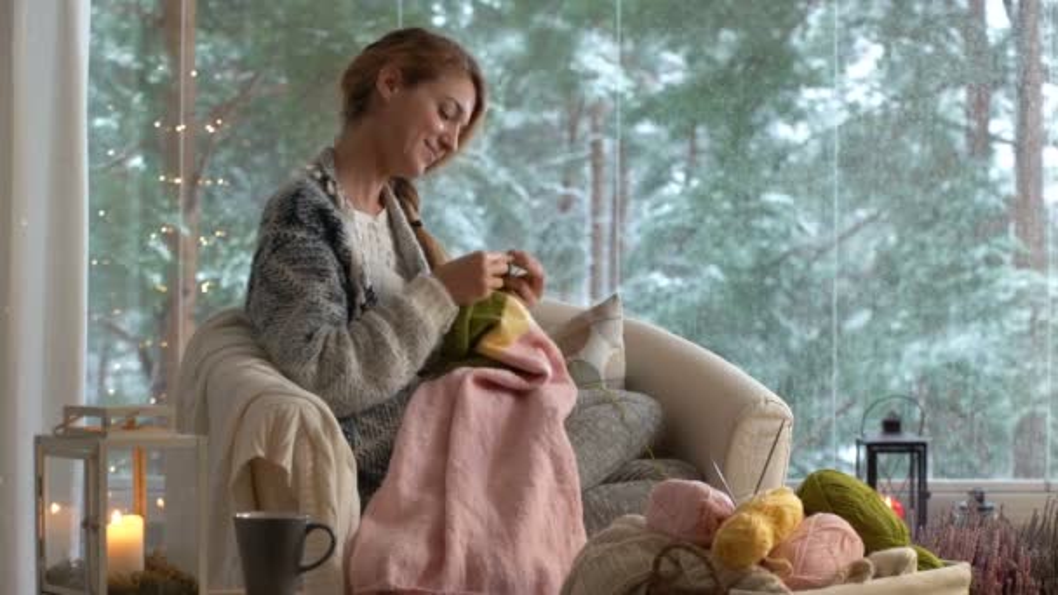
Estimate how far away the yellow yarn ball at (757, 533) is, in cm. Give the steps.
Edges: (720, 563), (795, 493)
Physical size ≈ 10.6 cm
Apparent size = √((795 − 720)² + (563 − 493)²) = 103 px
Focal length ≈ 1680 px
Depth = focal length × physical size / apparent size = 1680 × 10.6 / 103 = 172.9 cm
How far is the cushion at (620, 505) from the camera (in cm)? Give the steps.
Edges: (583, 514), (659, 482)
Physical size ≈ 12.9 cm
Apparent size = √((659 − 583)² + (514 − 482)²) = 82 px
Depth = focal length × physical size / apparent size = 1680 × 12.9 / 82 = 264.3 cm
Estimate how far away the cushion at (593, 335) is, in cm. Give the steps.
Edges: (613, 293), (613, 388)
Physical size ≈ 16.9 cm
Apparent size = 388 − 293 = 95 px
Depth = focal length × physical size / apparent size = 1680 × 16.9 / 95 = 298.9 cm
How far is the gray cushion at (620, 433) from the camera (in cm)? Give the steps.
Edges: (584, 389), (585, 491)
Physical size ≈ 16.6 cm
Apparent size = √((585 − 584)² + (491 − 389)²) = 102 px
Depth = focal length × physical size / apparent size = 1680 × 16.6 / 102 = 273.4 cm
